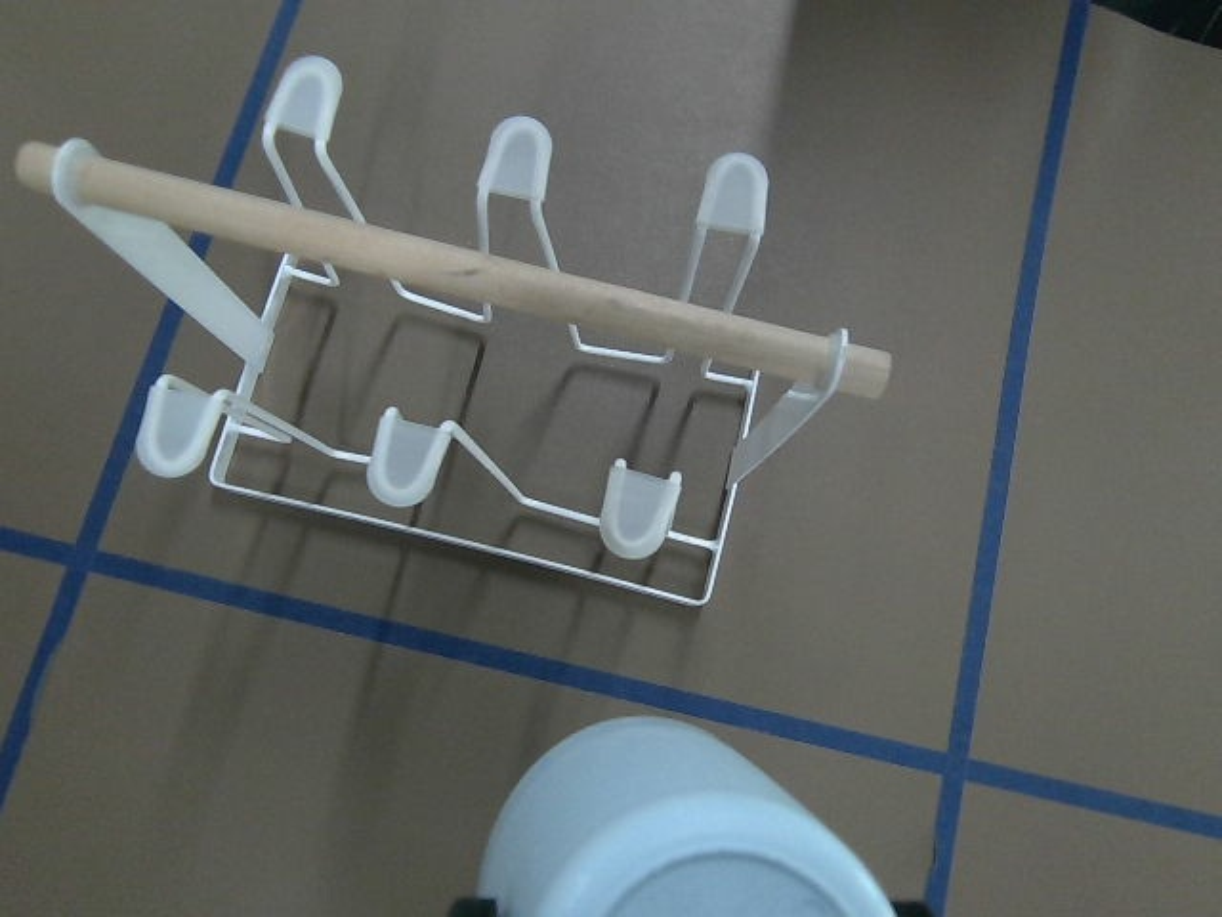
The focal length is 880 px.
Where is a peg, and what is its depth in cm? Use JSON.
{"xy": [642, 509], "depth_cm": 24.7}
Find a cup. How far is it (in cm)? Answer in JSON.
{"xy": [678, 831], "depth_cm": 14.4}
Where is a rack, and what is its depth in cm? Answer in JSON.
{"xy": [459, 283], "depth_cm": 24.2}
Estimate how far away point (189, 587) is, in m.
0.390
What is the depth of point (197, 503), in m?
0.398
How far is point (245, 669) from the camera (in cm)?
38.4
